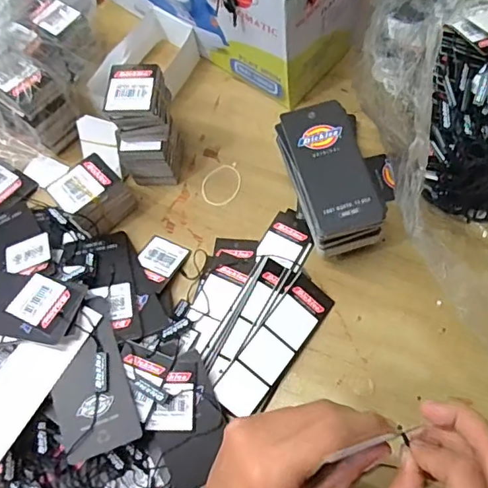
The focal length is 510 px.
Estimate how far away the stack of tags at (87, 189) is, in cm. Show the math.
Opposite edges: (68, 170), (121, 223)
Physical size ≈ 6.4 cm
Size in the image = sqrt((121 - 68)^2 + (223 - 170)^2) = 75 px
Depth = focal length * physical size / size in the image = 510 * 6.4 / 75 = 43.5 cm
